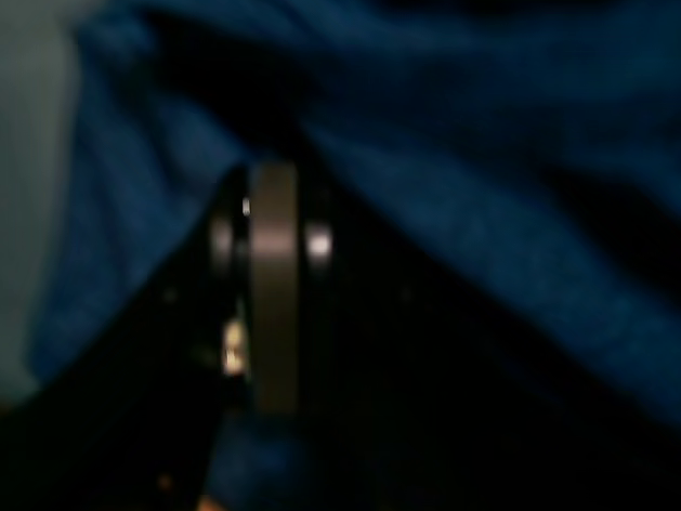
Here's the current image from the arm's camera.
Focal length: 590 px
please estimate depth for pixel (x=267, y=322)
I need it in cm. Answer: roughly 9.2 cm
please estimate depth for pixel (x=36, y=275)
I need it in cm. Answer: roughly 26.5 cm
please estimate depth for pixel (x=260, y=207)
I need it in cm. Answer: roughly 9.3 cm
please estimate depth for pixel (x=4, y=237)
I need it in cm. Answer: roughly 27.5 cm
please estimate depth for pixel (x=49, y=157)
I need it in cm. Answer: roughly 25.5 cm
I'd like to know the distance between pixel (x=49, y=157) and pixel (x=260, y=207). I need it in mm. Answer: roughly 204 mm
